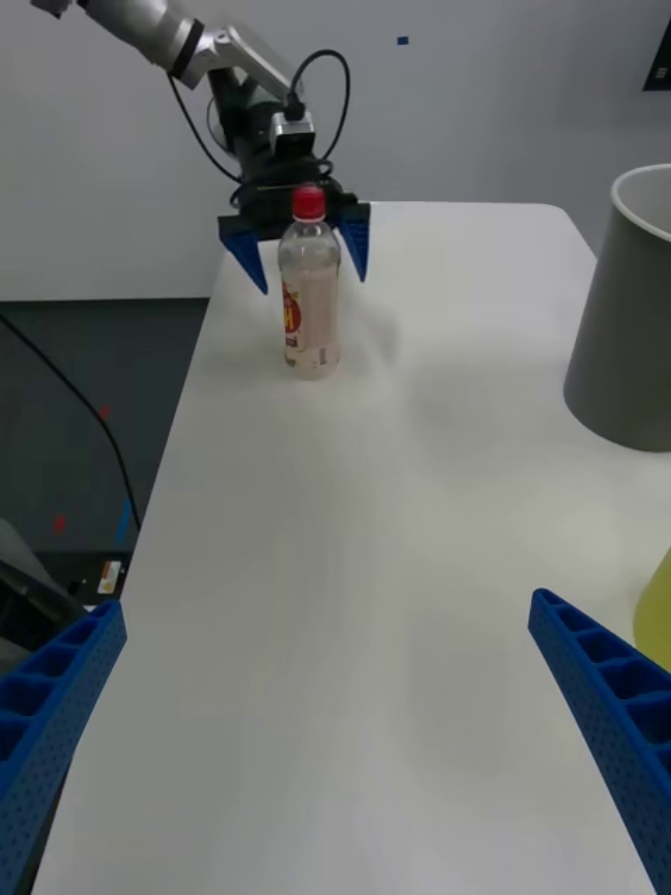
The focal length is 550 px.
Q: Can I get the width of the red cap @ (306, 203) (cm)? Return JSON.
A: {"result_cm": 2.9}
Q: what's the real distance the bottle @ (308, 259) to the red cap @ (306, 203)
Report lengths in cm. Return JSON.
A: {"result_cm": 4.8}
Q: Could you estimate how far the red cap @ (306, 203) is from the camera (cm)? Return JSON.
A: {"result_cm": 48.4}
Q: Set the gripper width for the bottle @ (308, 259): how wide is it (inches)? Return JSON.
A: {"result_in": 2.0}
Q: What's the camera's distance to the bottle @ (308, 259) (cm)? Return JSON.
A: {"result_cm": 49.3}
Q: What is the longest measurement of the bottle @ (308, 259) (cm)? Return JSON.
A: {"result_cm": 19.3}
